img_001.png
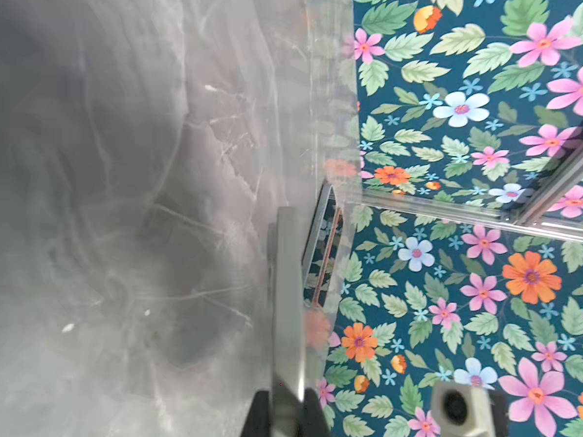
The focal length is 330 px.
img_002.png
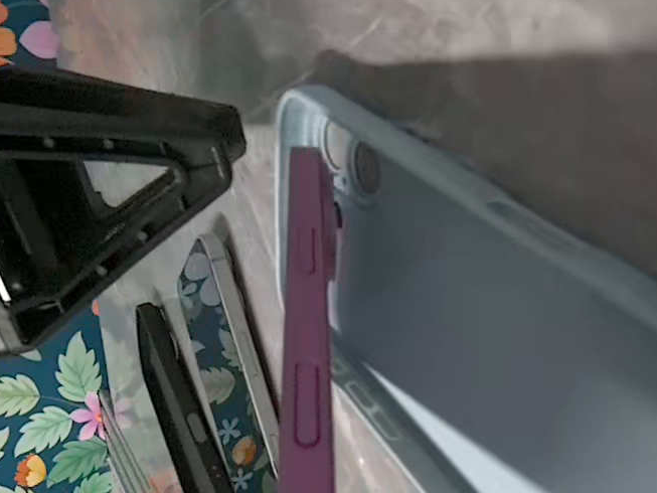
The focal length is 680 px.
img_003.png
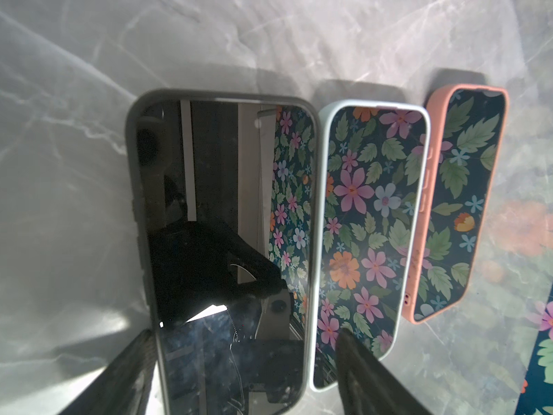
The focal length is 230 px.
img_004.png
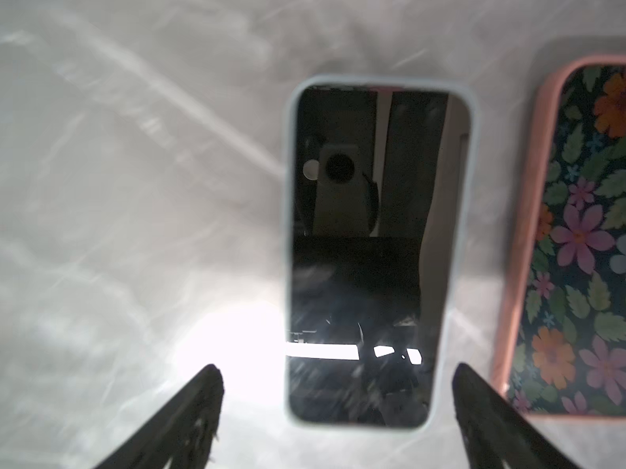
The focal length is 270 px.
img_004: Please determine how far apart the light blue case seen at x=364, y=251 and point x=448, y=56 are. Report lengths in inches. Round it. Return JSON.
{"result_in": 3}
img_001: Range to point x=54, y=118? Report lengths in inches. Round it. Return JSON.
{"result_in": 4}
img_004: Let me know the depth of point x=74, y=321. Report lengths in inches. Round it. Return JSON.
{"result_in": 6}
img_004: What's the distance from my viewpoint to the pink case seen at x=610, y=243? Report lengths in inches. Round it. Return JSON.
{"result_in": 4}
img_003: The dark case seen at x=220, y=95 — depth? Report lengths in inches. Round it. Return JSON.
{"result_in": 3}
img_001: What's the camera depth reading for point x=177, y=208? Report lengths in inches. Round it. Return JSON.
{"result_in": 6}
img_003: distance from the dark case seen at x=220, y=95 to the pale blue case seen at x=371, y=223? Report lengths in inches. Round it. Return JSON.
{"result_in": 4}
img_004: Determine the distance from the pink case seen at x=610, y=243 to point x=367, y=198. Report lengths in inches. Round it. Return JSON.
{"result_in": 4}
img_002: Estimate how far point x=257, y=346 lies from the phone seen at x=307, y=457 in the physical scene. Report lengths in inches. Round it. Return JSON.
{"result_in": 8}
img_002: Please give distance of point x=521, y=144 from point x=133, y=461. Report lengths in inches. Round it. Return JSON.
{"result_in": 23}
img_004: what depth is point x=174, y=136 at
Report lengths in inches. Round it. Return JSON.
{"result_in": 5}
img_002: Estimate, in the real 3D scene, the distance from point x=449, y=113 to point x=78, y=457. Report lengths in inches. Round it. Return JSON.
{"result_in": 29}
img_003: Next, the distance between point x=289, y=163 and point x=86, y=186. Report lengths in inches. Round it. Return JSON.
{"result_in": 3}
